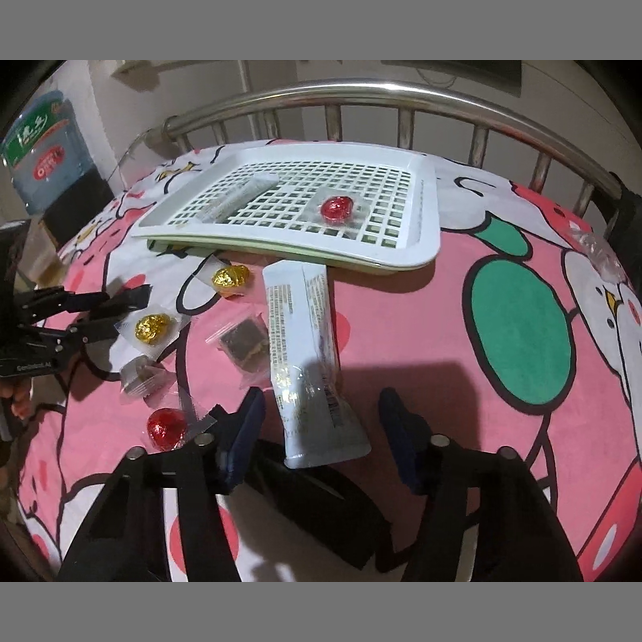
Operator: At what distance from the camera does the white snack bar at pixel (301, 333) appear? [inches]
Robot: 4.9 inches
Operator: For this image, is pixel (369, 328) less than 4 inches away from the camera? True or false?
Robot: false
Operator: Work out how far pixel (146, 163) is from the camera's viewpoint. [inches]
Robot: 18.3 inches
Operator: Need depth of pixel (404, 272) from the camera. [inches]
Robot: 6.8 inches
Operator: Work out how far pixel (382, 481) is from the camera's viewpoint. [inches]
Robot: 4.0 inches
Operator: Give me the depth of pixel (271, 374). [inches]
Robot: 4.6 inches
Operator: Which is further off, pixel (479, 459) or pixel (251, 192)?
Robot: pixel (251, 192)
